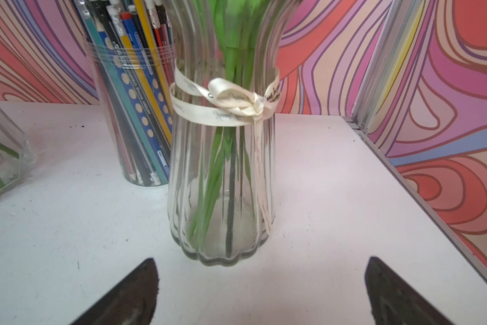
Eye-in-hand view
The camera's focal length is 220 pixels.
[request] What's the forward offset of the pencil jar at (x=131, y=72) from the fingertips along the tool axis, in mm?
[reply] 137
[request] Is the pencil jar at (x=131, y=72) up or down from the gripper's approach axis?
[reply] up
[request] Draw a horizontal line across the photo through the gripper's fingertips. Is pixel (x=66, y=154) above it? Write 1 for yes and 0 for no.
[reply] 1
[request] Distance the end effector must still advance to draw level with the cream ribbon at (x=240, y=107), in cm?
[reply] 5.5
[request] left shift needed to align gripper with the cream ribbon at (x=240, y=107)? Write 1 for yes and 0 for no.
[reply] 1
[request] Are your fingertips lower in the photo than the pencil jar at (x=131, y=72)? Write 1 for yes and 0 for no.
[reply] 1
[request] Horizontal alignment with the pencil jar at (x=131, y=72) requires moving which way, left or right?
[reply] left
